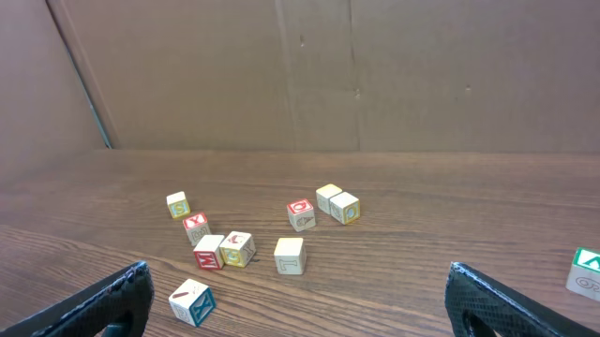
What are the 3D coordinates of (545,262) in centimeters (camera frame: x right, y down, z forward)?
(26.2, 10.1, 31.8)

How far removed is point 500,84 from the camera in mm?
504

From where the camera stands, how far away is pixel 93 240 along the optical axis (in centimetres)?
49.2

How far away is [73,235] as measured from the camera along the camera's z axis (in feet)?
1.683

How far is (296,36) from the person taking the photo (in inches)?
23.64

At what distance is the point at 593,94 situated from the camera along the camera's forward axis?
46.4 cm

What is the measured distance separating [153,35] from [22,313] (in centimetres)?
62.6

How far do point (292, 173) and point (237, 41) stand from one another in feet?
1.022

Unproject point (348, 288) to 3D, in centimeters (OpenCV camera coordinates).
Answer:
(5.5, 13.1, 32.6)

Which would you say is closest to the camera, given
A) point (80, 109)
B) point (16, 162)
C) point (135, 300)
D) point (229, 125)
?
point (135, 300)

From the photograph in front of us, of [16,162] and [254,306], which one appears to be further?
[16,162]

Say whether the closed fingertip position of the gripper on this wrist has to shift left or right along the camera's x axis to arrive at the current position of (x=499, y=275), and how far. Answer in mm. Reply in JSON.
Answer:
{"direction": "right", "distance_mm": 209}

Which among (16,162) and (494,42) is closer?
(494,42)

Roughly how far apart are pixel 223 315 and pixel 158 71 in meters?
0.676

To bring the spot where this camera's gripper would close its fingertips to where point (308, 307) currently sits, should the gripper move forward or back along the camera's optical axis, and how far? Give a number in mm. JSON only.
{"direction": "forward", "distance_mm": 218}

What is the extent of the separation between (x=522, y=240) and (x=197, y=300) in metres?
0.371

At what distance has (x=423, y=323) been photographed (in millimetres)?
278

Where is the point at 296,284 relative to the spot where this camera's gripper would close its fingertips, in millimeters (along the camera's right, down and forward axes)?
(0, 97, 249)

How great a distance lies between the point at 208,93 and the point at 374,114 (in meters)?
0.406

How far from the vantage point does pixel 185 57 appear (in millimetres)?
730

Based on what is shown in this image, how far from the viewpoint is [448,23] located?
0.494 meters

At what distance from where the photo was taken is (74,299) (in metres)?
0.067

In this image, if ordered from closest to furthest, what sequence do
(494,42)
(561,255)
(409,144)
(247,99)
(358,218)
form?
(561,255), (358,218), (494,42), (409,144), (247,99)

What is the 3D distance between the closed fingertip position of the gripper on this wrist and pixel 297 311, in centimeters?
24.4

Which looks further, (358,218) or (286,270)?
(358,218)

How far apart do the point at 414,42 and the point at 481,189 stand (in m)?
0.270

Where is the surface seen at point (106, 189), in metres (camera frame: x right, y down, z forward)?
(-0.427, 0.050, 0.676)
